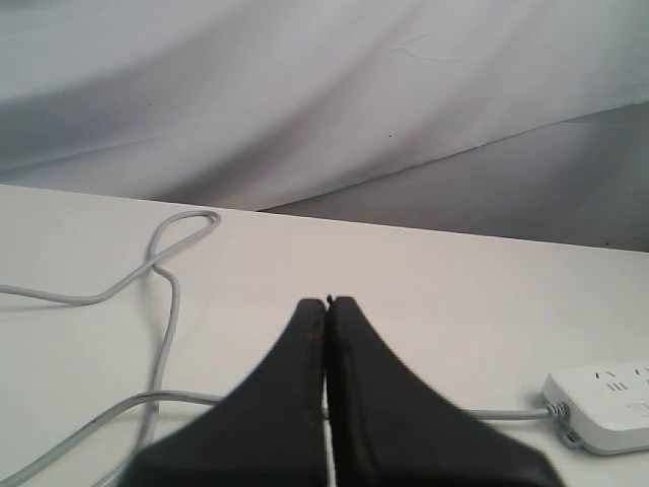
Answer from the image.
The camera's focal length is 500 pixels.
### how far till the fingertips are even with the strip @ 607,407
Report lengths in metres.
0.21 metres

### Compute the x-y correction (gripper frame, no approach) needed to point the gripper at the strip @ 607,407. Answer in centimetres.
right 22 centimetres, down 20 centimetres

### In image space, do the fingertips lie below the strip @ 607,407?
no

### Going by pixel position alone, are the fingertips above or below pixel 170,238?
below

